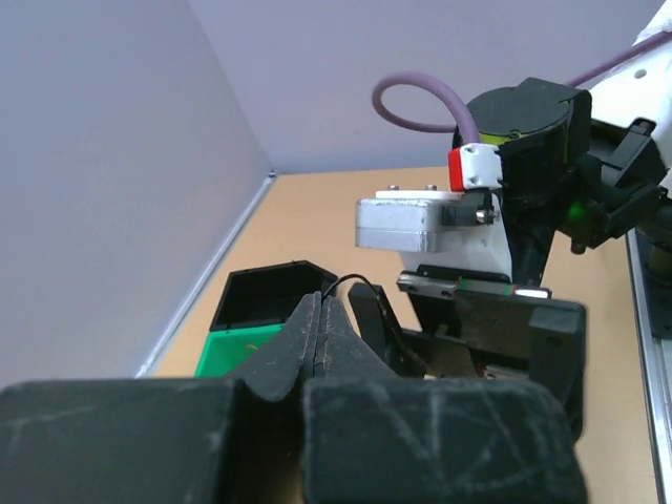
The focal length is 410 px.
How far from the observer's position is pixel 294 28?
754 mm

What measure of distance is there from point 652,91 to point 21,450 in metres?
0.343

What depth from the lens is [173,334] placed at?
29.88 inches

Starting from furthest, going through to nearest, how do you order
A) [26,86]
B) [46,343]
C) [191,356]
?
[191,356] → [46,343] → [26,86]

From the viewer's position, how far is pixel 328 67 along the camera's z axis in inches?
31.09

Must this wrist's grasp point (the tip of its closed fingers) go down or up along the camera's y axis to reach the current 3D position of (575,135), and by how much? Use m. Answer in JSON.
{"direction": "up", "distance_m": 0.084}

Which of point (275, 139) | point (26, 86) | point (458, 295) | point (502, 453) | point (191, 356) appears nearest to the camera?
point (502, 453)

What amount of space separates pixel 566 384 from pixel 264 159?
92.6cm

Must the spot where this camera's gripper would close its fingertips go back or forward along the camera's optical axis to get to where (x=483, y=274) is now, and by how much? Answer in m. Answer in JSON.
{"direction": "forward", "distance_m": 0.058}

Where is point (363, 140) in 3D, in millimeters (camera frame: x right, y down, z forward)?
(53, -254, 886)

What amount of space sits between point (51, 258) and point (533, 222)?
623mm

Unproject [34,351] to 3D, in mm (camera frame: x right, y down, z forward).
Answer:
(-424, 130, 564)

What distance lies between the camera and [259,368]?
3.24 inches

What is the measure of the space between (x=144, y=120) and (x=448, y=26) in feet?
1.756

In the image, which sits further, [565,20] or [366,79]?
[366,79]

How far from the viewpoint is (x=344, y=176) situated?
924 mm

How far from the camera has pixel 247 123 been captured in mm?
944

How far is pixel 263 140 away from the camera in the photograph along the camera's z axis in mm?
979

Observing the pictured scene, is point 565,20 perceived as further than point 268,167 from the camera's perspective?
No

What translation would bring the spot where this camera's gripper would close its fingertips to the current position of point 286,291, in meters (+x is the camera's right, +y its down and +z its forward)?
(-0.085, 0.042, 0.560)

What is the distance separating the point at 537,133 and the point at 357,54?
63.7cm

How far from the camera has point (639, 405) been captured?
17.66 inches

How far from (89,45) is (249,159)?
39.7 centimetres

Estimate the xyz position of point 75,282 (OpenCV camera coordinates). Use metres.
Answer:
(-0.395, 0.038, 0.609)

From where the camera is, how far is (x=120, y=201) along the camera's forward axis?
0.668m

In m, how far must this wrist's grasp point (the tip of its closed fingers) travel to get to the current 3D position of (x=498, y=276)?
0.103

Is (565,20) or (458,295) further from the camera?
(565,20)
